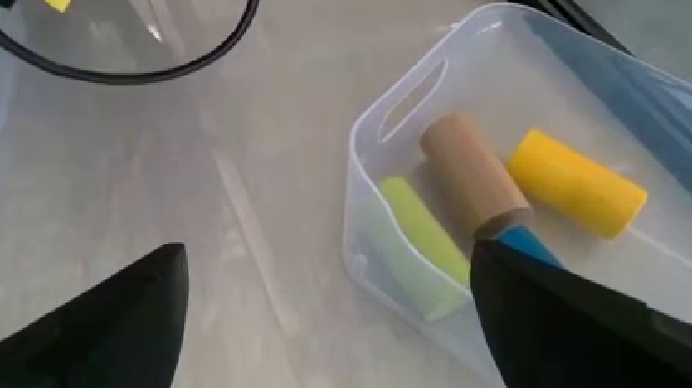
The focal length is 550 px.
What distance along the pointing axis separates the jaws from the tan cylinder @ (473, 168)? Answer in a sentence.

The tan cylinder @ (473, 168) lies ahead of the gripper tips, along the gripper axis, by 15.3cm.

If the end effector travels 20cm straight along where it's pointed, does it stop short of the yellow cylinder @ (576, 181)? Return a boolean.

false

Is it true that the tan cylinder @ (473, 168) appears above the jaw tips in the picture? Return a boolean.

True.

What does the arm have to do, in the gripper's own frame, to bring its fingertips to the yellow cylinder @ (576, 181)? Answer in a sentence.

The fingertips will meet the yellow cylinder @ (576, 181) after a gripper-frame move of 13.9cm right, 3.6cm down and 15.3cm forward.

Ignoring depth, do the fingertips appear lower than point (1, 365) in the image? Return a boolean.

False.

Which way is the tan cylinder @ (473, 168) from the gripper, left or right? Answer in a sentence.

For alignment with the tan cylinder @ (473, 168), the direction of travel is right.

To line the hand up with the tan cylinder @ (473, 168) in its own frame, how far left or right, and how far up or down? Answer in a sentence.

To line the gripper up with the tan cylinder @ (473, 168) in its own frame, it should move 8.7cm right and 2.9cm down.

